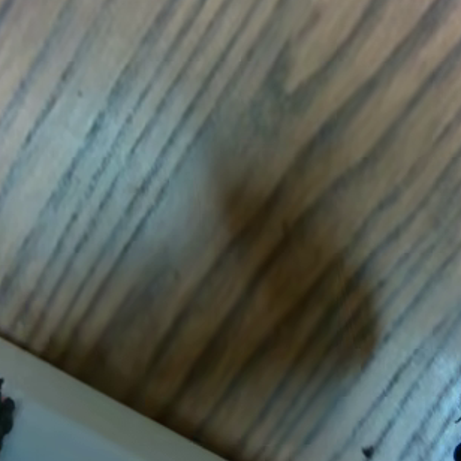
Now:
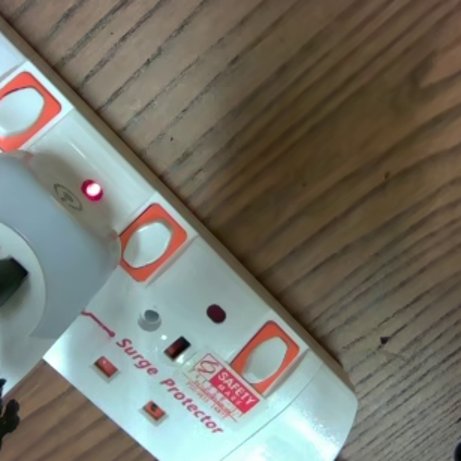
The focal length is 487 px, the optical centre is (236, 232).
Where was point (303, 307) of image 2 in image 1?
[235, 441]
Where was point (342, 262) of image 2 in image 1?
[267, 362]
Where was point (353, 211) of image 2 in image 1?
[258, 287]
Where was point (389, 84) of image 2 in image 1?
[243, 103]
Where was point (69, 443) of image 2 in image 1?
out of view
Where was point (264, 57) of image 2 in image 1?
[64, 123]
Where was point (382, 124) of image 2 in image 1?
[253, 159]
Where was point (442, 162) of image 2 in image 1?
[355, 182]
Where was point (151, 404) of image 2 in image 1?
out of view
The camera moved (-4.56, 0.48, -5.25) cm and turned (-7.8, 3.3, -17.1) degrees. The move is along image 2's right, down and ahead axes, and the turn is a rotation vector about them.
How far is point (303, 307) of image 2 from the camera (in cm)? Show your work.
Same point in image 1: (235, 441)
Lens distortion: small
Without the rotation = (235, 441) rotated by (7.8, -3.3, 17.1) degrees = (159, 355)
Shift in x = 159 - 303 = -144 px
Pixels from centre = 159 - 236 = -77 px
Depth = (focal length * move right - pixels from centre * move ahead) / shift = (487 * (-4.56) - (-77) * (-5.25)) / (-144) = (-2220.72 - 404.25) / (-144) = -2624.97 / (-144) = 18.2 cm
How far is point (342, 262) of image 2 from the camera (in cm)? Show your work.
Same point in image 1: (267, 362)
Lens distortion: small
Without the rotation = (267, 362) rotated by (7.8, -3.3, 17.1) degrees = (210, 293)
Shift in x = 210 - 342 = -132 px
Pixels from centre = 210 - 236 = -26 px
Depth = (focal length * move right - pixels from centre * move ahead) / shift = (487 * (-4.56) - (-26) * (-5.25)) / (-132) = (-2220.72 - 136.5) / (-132) = -2357.22 / (-132) = 17.9 cm
